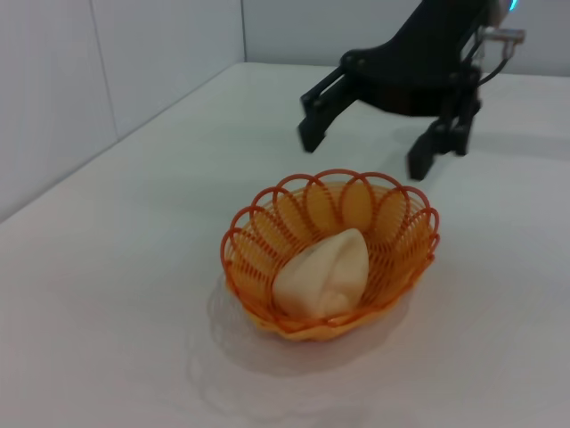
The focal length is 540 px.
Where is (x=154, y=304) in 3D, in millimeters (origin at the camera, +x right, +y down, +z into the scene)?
(-79, 56, 346)

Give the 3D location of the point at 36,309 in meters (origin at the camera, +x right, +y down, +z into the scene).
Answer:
(-0.152, 0.059, 0.344)

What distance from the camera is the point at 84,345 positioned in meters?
0.32

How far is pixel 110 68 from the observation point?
550 mm

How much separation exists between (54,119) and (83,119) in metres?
0.04

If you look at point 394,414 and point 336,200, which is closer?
point 394,414

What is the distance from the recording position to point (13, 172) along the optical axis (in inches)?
17.92

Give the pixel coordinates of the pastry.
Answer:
(322, 272)

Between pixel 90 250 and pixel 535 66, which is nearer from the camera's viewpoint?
pixel 90 250

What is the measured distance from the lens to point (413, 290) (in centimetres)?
35.4

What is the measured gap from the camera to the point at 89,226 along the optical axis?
1.409 feet

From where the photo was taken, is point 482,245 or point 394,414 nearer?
point 394,414

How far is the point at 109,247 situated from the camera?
40.2cm

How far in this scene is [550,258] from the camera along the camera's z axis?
38.2cm

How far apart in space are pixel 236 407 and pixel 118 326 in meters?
0.10

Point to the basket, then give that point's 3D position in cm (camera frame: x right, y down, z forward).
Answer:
(403,242), at (8.5, 1.8, 37.4)

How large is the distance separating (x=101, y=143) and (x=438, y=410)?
41.8 cm

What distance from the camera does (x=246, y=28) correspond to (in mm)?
836

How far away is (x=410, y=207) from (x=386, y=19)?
479 mm
